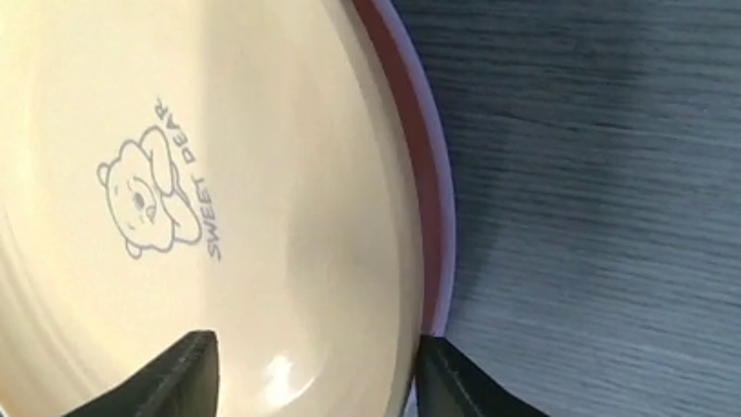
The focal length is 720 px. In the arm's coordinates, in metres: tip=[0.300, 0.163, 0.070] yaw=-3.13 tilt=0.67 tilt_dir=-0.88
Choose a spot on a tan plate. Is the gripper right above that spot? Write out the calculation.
Tan plate: at (148, 126)
Spot straight below the gripper: (358, 303)
Gap right in the image ~ -0.069 m
Gap up in the image ~ 0.034 m
Image right, in the arm's axes = (cos(yaw), sin(yaw)) = (cos(-3.13), sin(-3.13)) = (-1.000, -0.012)
Image up, in the arm's axes = (-sin(yaw), cos(yaw)) = (0.012, -1.000)
Move = gap right * image right + gap up * image up = -0.069 * (-1.000, -0.012) + 0.034 * (0.012, -1.000) = (0.069, -0.033) m
Target = tip + move = (0.300, 0.163) + (0.069, -0.033) = (0.369, 0.130) m
Distance to move = sqrt(0.069**2 + (-0.033)**2) = 0.076 m
Lined up (within 0.02 m)? 0.076 >= 0.02, so no
